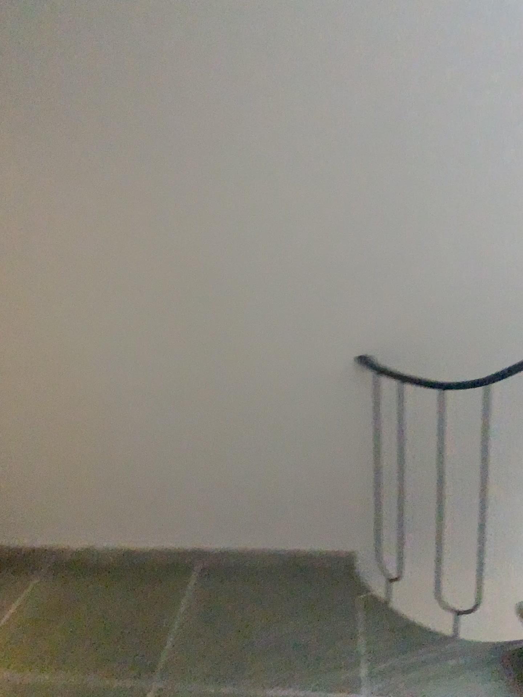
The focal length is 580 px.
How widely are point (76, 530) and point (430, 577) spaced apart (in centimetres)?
157

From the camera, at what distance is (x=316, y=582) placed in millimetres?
2348

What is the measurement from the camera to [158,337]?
2379mm

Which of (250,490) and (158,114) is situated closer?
(158,114)

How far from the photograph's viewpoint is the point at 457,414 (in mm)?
2285

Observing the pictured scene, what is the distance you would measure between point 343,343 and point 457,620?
1.31 m

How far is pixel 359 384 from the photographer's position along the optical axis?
7.59ft

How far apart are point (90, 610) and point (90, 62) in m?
2.08

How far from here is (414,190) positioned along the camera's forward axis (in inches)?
84.0

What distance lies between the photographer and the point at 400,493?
239 cm

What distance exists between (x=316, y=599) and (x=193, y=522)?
0.62m

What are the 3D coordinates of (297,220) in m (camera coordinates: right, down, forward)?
(0.14, -0.46, 2.21)

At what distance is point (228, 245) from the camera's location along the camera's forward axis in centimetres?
227

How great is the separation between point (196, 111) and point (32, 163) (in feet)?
2.25

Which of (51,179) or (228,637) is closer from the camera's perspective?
(228,637)

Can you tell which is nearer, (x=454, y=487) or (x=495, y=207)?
(x=495, y=207)

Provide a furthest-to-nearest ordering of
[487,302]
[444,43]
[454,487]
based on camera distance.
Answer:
[454,487] > [487,302] > [444,43]

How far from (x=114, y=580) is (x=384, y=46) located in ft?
7.61

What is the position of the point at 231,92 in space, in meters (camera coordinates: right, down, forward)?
(-0.11, -0.92, 2.14)

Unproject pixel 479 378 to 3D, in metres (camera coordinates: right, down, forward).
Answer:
(0.85, 0.15, 2.25)

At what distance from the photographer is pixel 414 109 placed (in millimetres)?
2074

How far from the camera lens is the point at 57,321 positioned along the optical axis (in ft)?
7.94

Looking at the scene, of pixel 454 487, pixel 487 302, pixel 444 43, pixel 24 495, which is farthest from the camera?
pixel 24 495
